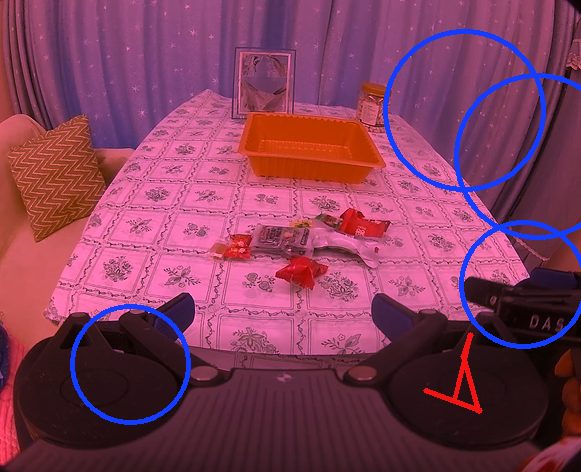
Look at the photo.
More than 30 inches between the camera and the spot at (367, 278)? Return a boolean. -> False
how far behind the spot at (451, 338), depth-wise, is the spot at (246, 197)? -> 15.4 inches
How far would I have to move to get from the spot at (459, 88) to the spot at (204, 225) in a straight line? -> 45.3 inches
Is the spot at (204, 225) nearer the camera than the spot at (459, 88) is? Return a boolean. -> True
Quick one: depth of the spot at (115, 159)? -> 36.6 inches
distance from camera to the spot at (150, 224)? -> 15.6 inches
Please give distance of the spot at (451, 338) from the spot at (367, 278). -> 11.1 inches
